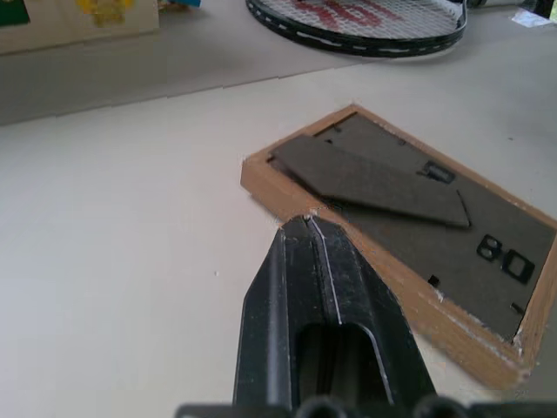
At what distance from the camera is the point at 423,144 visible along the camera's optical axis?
0.215 m

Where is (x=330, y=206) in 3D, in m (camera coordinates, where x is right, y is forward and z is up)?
(0.024, 0.157, 0.002)

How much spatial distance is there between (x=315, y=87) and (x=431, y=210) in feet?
0.504

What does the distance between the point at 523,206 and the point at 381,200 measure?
0.295ft

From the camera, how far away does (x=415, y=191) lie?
0.176 m

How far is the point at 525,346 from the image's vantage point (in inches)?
4.97

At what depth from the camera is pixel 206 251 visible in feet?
0.516

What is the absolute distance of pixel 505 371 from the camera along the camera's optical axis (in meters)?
0.122

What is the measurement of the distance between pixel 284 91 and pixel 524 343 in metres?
0.215

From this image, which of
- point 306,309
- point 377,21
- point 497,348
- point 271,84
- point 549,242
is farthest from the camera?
point 377,21

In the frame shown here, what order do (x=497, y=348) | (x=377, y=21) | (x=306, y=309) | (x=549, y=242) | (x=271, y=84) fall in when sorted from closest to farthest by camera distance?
(x=306, y=309) → (x=497, y=348) → (x=549, y=242) → (x=271, y=84) → (x=377, y=21)

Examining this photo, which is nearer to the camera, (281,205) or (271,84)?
(281,205)

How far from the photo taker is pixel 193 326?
0.133 meters

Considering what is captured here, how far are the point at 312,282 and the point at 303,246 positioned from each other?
1.1cm

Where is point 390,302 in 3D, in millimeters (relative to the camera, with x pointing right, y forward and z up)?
(22, 67, -18)

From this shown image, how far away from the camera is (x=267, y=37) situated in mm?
327

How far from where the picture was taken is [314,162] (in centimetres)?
17.6

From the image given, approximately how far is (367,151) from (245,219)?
0.083m

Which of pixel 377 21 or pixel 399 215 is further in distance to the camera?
pixel 377 21

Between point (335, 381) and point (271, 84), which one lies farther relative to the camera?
point (271, 84)

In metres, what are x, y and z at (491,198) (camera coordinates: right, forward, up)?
(0.118, 0.188, 0.007)

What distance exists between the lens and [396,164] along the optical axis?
194 millimetres
